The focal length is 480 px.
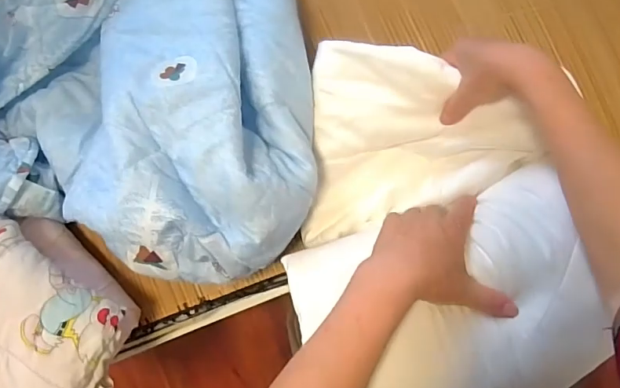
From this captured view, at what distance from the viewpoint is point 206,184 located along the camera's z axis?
0.453 meters

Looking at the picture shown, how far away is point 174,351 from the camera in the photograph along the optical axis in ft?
3.397

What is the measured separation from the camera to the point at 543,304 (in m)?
0.383

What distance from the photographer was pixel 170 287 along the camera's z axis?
62.0 cm

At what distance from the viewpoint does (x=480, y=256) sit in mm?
412

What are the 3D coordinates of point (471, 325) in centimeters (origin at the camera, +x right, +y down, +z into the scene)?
(14.2, 11.1, 39.7)

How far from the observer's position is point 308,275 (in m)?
0.456

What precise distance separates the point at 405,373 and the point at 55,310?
1.271 ft

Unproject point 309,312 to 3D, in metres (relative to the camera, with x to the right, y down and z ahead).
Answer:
(0.000, 0.109, 0.436)

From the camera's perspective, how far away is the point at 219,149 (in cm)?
45.0

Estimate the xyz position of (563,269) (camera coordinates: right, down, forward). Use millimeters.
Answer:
(225, 57, 384)

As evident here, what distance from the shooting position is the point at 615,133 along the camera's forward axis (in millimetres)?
541

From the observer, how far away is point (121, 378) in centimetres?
108.2
